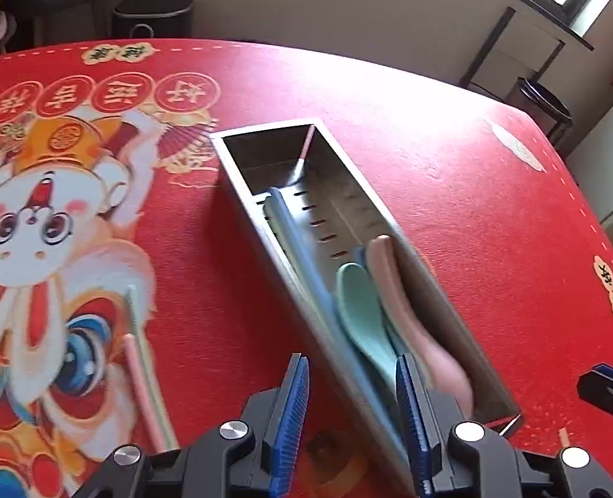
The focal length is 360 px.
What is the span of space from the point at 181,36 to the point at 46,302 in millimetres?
938

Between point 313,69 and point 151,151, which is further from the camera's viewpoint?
point 313,69

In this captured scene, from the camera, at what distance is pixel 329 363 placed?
0.616ft

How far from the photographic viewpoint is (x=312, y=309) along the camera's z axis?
19.7cm

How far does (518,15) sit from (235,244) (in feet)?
4.78

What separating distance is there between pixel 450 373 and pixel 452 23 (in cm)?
132.9

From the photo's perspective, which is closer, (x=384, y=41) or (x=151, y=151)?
(x=151, y=151)

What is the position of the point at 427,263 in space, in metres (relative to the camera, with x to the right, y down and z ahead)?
(0.101, 0.012, 0.292)

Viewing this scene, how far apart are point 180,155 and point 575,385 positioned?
16.48 inches

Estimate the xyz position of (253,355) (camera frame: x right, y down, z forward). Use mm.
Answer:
(-33, 64, 215)

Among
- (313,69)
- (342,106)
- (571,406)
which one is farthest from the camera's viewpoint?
(313,69)

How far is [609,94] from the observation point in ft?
4.24

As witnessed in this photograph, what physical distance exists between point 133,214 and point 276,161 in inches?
5.07

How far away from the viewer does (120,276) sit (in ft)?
0.72

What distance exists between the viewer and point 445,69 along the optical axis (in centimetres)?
125.1

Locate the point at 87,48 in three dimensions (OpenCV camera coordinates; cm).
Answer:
(-30.2, -26.9, 36.5)

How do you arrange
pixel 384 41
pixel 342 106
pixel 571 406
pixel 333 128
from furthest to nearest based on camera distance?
pixel 384 41 → pixel 342 106 → pixel 333 128 → pixel 571 406

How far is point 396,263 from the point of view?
9.75 inches

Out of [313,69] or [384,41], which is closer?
[313,69]

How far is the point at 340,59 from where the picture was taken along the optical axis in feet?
1.54

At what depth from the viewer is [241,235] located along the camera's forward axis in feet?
0.86

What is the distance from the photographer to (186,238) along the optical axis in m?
0.25

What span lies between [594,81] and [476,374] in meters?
1.90
